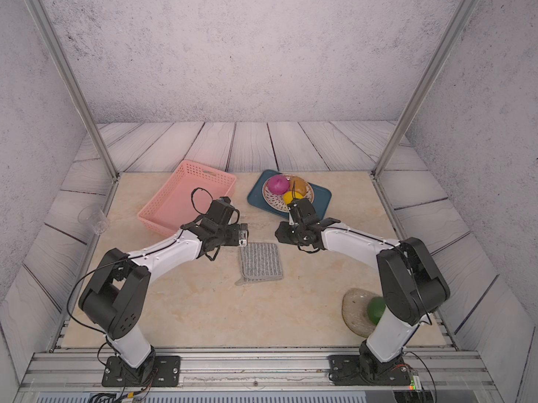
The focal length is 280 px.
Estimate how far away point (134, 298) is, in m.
0.459
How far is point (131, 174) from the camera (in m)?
1.256
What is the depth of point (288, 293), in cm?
88.9
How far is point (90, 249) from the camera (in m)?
1.054
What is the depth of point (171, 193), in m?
1.152
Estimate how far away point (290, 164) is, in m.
1.246
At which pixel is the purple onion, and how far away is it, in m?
(277, 184), 1.109 m
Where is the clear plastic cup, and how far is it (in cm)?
(94, 216), 104.8 cm
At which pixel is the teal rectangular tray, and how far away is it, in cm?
(256, 197), 114.3 cm
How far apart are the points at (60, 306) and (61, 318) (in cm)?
3.8
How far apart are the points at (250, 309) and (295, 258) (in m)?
0.239
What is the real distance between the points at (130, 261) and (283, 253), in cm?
61.3
